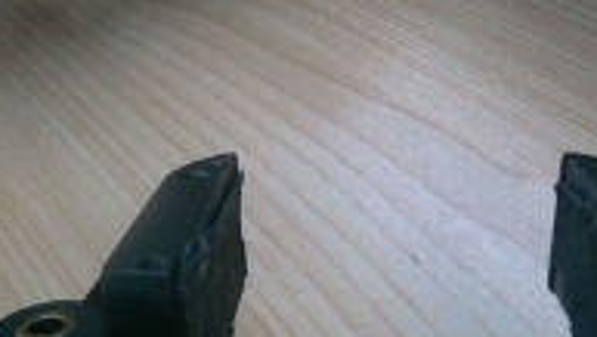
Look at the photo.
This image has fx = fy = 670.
How much deeper does the point at 29,13 sit in the image than the point at 273,131 in cm? No need to be exact. Leave out the unit. -> 8
Judging from the image, how far is the point at 78,177 from the point at 29,13 in cm? No need to be exact. Leave out the unit. -> 10
Is the point at 190,20 nearer the camera than the point at 549,310, or is it the reverse? -> point at 549,310
What is the distance between the camera and the point at 78,177 in cm? No need to be exact. Leave out the unit. -> 22
Please report how much more distance separates the camera from the point at 91,217 than from the point at 292,230. Give it in cm. No need to be exact. Leave out the unit. -> 3
Please determine how far apart the point at 273,131 and the point at 91,217 are. Give it in cm. No need to be exact. Leave out the unit. -> 6
